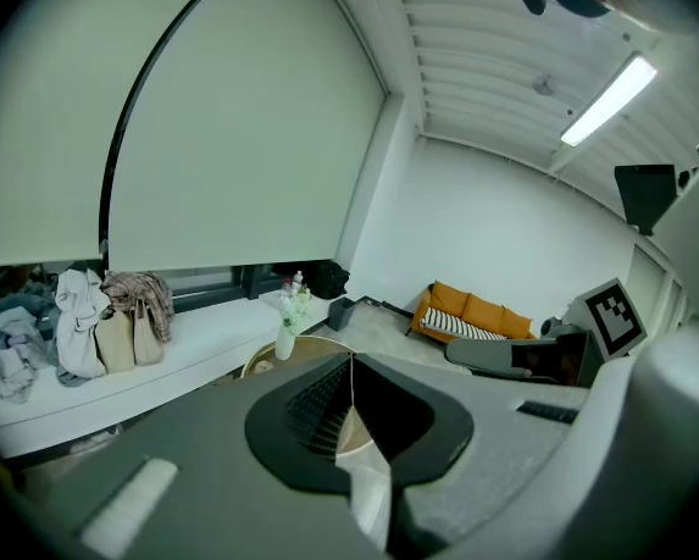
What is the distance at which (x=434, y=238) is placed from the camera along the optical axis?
247.4 cm

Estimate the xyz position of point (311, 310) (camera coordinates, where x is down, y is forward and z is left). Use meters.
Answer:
(0.254, 1.502, 0.312)

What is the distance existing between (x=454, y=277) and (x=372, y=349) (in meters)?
1.603

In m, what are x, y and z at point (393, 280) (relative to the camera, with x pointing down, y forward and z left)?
(0.004, 2.815, -0.682)

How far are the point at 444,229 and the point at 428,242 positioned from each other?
290mm

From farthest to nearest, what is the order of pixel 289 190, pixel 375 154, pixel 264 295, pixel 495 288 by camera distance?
pixel 495 288 > pixel 375 154 > pixel 264 295 > pixel 289 190

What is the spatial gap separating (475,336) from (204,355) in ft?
7.966

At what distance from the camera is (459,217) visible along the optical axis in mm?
2286

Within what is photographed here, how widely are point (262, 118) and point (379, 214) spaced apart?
1.597m

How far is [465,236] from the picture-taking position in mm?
2294

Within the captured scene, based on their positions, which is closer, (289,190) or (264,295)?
(289,190)

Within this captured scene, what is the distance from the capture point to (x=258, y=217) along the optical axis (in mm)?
956

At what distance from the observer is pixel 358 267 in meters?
2.109

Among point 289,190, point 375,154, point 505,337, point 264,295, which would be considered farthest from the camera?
point 505,337

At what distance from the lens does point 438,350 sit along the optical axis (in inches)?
81.59

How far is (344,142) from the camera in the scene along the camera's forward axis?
128.3 centimetres

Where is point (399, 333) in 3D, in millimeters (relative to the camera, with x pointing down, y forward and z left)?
(688, 2262, -630)

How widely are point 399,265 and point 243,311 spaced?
7.339ft

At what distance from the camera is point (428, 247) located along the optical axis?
2.527 meters

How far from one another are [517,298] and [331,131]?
10.084ft

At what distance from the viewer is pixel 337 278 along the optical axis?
163.7cm

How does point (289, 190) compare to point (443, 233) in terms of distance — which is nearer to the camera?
point (289, 190)
